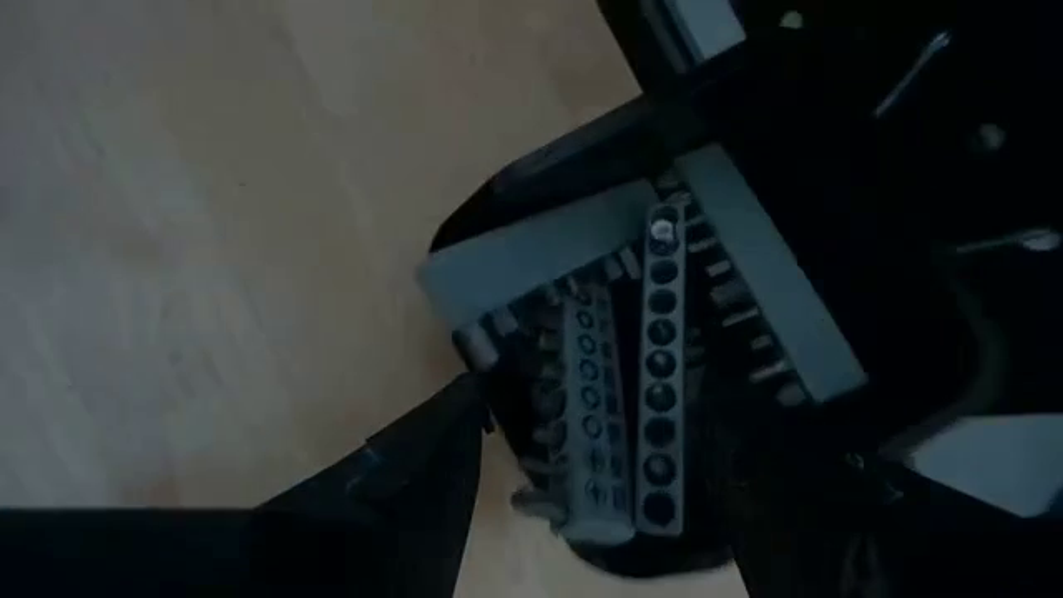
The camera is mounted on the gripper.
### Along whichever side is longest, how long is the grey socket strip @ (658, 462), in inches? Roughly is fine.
3 inches.

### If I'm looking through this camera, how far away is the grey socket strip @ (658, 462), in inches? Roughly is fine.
5 inches.

